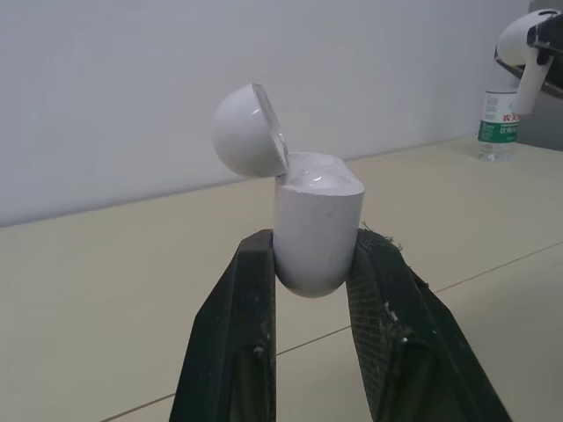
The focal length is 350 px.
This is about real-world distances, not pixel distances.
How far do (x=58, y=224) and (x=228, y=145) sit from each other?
1.729 ft

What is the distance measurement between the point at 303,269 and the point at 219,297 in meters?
0.02

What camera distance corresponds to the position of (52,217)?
20.87 inches

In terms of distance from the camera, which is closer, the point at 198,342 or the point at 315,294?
the point at 198,342

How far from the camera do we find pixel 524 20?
19.5cm

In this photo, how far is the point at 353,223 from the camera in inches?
3.14

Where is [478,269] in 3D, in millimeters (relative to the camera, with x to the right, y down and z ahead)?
(189, 55, 330)

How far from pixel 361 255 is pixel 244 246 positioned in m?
0.03

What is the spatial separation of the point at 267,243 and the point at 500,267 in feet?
1.08

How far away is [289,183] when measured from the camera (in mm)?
77

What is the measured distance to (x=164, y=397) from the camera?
0.738 feet

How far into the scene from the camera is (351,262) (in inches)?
3.31

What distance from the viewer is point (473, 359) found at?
5.9 centimetres

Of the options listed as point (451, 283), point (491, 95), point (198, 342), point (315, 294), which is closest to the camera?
point (198, 342)

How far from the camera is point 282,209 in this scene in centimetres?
7.9

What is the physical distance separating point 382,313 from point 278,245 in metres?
0.03

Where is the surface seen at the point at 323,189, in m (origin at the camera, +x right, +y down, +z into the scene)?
(0.009, -0.005, 0.075)

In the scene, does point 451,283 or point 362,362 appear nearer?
point 362,362

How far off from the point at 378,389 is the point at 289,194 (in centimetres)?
4.3

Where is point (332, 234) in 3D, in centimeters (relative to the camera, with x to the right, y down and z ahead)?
(1.1, 0.5, 7.7)

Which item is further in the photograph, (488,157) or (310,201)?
(488,157)

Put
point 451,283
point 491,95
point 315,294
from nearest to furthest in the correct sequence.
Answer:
point 315,294 → point 451,283 → point 491,95

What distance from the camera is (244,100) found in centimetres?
7.2
